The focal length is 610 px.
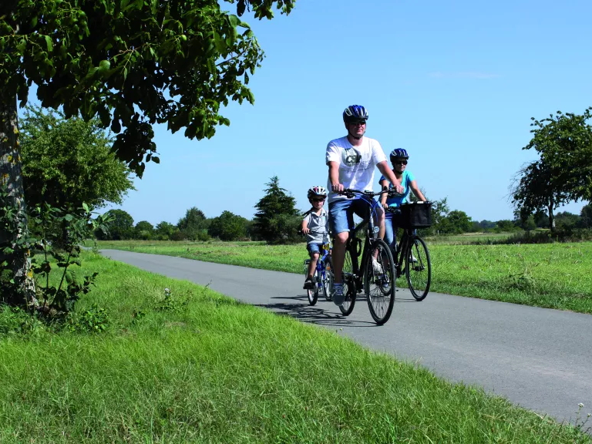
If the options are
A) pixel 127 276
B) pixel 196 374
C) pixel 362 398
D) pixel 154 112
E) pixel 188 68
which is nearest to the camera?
pixel 362 398

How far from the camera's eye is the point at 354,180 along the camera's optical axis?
7.00 metres

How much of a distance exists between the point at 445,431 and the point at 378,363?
1.44 meters

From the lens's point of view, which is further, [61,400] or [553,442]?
[61,400]

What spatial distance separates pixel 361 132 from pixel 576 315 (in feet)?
11.0

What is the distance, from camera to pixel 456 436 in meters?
2.81

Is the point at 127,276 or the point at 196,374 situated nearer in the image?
the point at 196,374

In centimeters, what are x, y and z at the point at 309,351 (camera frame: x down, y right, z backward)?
(101, 11, -476)

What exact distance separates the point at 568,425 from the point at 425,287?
590cm

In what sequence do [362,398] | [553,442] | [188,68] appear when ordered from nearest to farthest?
[553,442], [362,398], [188,68]

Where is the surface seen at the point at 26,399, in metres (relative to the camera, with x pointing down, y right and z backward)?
(1.10, -1.66, -3.87)

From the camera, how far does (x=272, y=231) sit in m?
71.3

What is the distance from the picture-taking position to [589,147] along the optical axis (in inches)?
1554

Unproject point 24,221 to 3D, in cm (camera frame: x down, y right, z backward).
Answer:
(0, -271, -629)

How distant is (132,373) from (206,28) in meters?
2.63

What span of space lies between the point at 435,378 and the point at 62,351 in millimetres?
3073

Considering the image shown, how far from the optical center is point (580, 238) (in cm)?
3582

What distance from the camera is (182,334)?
568cm

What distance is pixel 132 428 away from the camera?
10.4 feet

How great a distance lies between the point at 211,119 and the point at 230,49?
163 centimetres

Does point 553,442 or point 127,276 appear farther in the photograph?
point 127,276

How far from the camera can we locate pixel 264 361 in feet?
14.7

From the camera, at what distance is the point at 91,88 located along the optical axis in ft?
16.6
